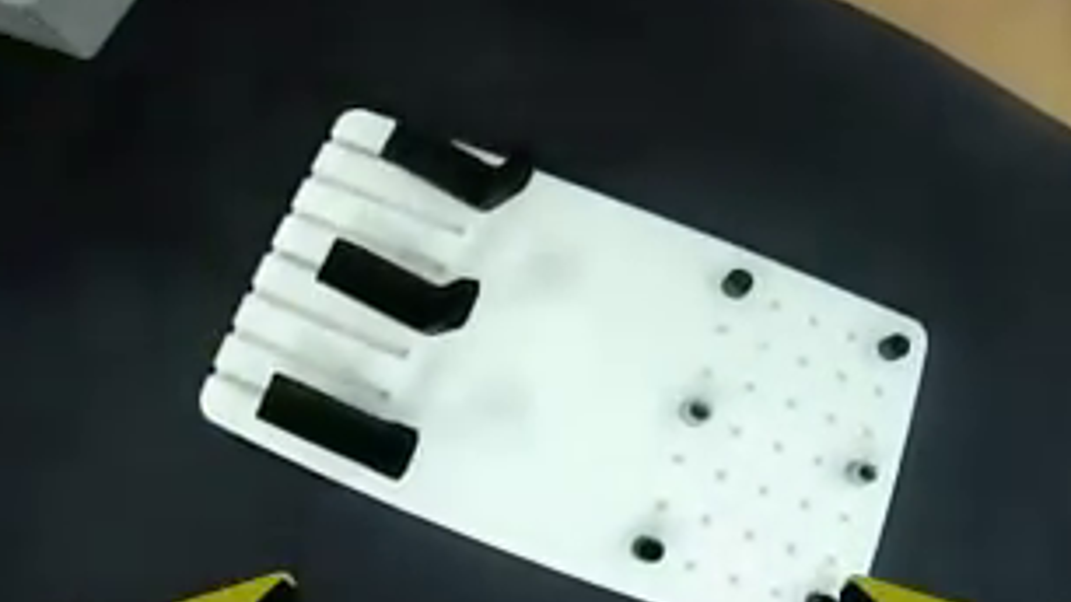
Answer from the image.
the white board at (684,442) est. width - 15.8cm
the white board at (684,442) depth estimate - 30.6cm
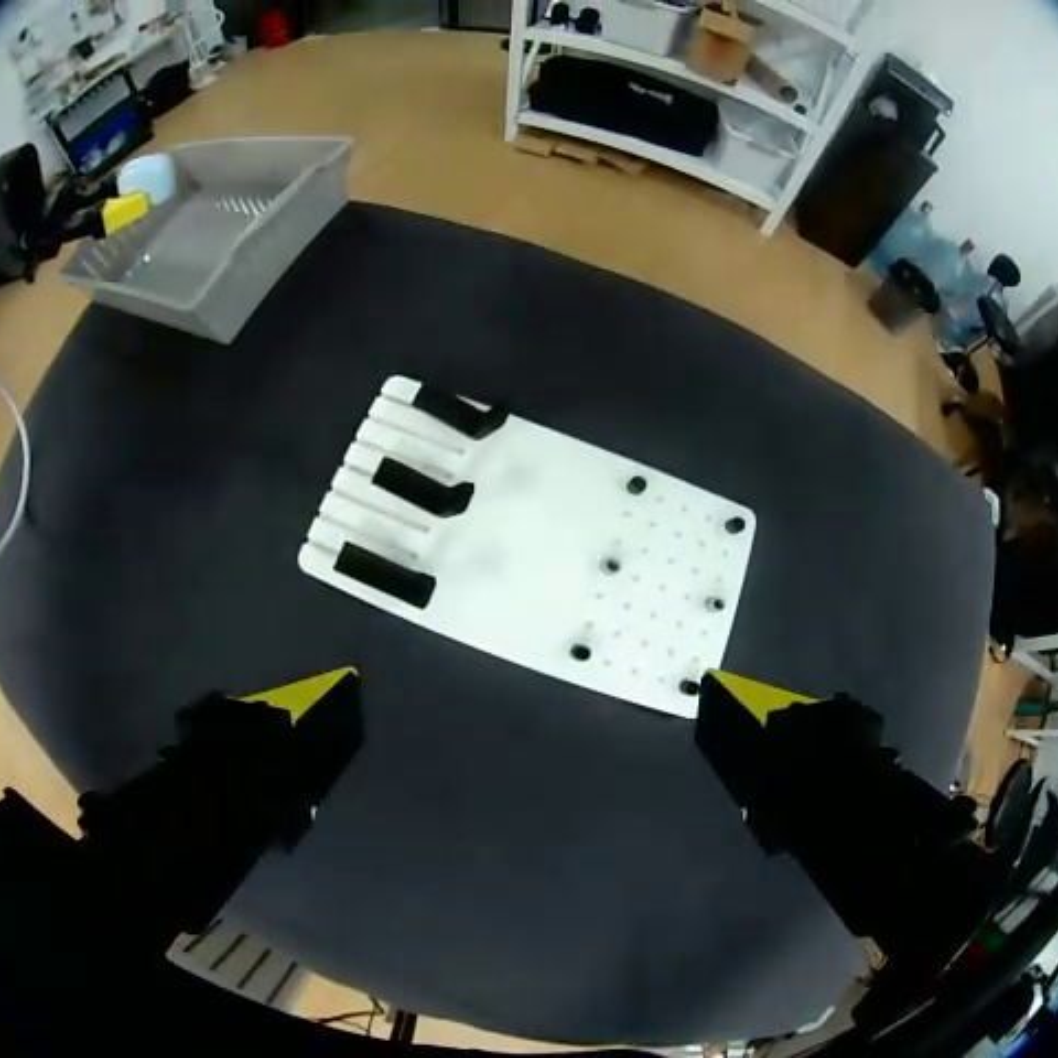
the white board at (587,583) depth estimate - 30.6cm
